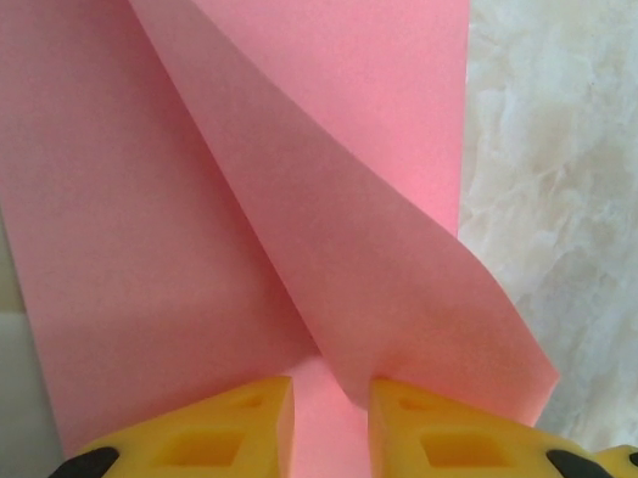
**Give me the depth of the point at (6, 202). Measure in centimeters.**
6.5 centimeters.

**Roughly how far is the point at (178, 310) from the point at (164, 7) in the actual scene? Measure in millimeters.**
48 millimeters.

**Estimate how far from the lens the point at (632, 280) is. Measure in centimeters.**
21.0 centimeters.

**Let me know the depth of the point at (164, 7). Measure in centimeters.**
7.0 centimeters.

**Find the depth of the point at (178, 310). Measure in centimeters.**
8.3 centimeters.

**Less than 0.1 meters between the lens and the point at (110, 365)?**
Yes.

